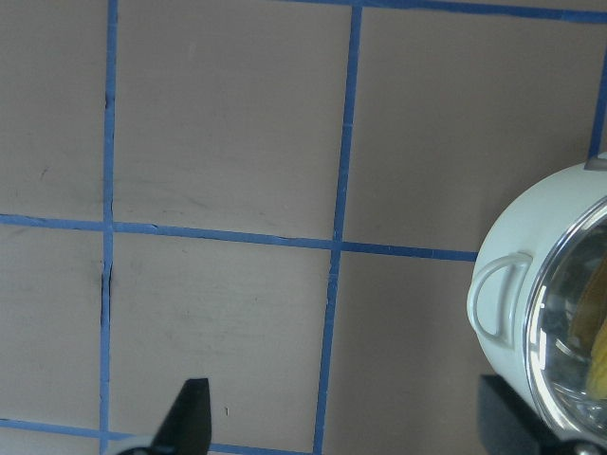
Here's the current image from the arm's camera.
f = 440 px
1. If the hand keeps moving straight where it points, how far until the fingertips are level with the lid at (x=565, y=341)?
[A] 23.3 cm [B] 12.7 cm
A
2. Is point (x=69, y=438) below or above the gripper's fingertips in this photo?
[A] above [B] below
B
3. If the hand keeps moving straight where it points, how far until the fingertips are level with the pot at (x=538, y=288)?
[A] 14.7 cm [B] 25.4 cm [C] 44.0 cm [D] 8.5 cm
A
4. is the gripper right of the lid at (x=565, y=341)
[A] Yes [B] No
B
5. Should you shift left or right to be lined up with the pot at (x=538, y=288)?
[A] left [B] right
B
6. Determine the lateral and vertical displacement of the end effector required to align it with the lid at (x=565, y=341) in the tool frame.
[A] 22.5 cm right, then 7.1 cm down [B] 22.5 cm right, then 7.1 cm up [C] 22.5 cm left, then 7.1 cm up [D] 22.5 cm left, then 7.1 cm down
A
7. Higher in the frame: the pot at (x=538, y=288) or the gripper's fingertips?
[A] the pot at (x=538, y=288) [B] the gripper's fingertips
A
